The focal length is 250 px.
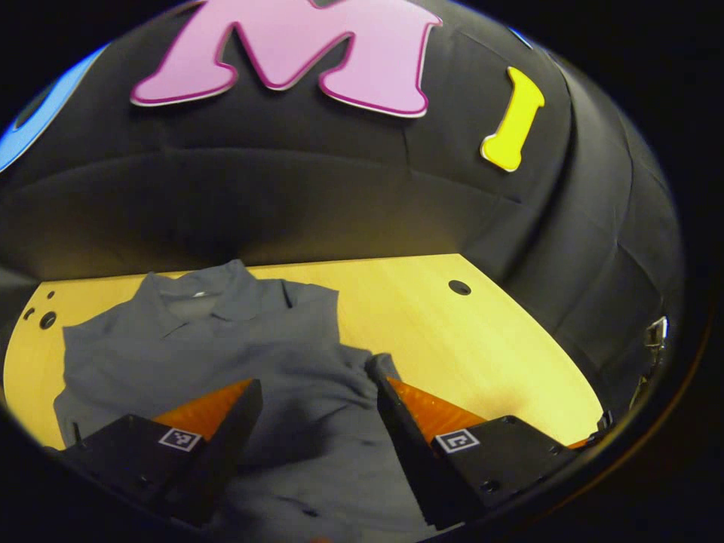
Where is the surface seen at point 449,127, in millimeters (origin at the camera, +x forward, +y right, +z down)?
(302, 150, -257)

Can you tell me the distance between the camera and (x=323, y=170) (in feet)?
0.96

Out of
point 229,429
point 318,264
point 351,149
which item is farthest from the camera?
point 318,264

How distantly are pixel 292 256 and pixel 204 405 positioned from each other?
0.35 metres

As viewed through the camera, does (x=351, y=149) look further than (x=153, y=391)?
Yes

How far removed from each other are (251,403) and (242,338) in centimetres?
19.7

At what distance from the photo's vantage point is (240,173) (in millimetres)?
248

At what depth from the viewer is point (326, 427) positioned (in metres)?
0.19

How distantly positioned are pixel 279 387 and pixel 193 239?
269 millimetres

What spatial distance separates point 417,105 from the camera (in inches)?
9.87

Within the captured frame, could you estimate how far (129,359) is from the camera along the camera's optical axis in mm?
183

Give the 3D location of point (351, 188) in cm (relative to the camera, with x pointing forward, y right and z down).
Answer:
(33.7, -1.2, -13.8)

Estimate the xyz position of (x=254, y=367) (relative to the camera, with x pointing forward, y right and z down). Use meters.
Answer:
(0.244, -0.124, 0.131)

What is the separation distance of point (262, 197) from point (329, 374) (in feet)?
0.88

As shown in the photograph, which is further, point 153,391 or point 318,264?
point 318,264

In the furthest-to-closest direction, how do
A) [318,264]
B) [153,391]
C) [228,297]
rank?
[318,264]
[228,297]
[153,391]

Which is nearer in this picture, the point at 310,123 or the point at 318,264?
the point at 310,123

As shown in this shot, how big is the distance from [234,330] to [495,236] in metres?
0.69

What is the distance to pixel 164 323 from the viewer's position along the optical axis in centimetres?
25.4

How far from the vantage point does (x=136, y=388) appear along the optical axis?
0.515ft

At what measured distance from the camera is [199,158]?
20.6cm

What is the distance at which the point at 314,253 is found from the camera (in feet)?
1.39

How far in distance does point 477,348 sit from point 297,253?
1.174 feet
